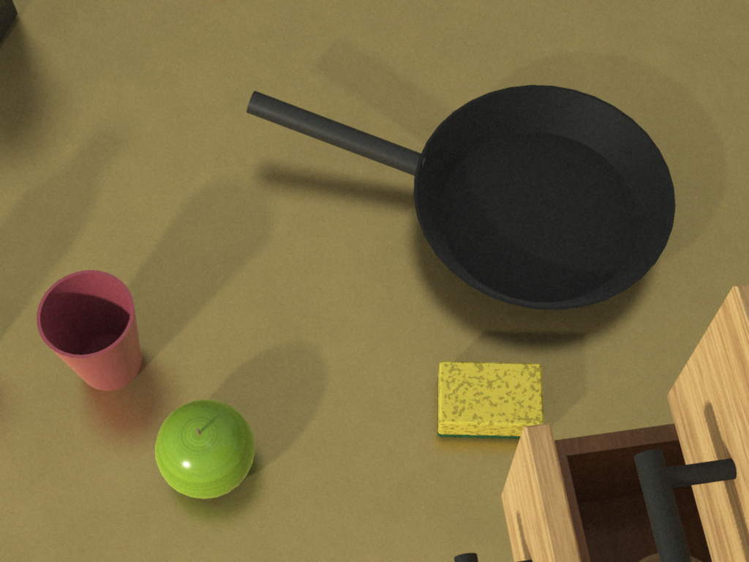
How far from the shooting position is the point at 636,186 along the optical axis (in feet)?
3.715

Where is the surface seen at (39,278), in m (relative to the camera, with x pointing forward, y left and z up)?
(1.103, 0.311, 0.002)

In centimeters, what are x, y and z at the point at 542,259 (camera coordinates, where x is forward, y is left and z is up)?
(110.7, -15.6, 2.0)

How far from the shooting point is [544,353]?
106.8 centimetres

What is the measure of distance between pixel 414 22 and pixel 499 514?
0.525 meters

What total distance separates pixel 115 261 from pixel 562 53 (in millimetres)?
497

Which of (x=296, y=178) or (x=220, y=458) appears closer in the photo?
(x=220, y=458)

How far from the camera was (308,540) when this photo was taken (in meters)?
0.993

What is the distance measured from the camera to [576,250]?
111.1 cm

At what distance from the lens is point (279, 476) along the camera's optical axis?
1.018 m

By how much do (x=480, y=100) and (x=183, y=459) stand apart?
0.447 metres

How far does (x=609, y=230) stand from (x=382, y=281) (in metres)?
0.220

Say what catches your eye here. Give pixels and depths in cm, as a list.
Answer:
- sponge [488, 399]: 101.1 cm

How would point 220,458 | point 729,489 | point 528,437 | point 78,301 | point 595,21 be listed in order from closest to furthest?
1. point 729,489
2. point 528,437
3. point 220,458
4. point 78,301
5. point 595,21

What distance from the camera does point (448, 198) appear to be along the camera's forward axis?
113.6 centimetres

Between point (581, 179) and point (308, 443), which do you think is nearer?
point (308, 443)

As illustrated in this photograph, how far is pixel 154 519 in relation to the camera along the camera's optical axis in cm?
100.1

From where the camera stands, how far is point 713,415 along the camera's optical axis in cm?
46.0
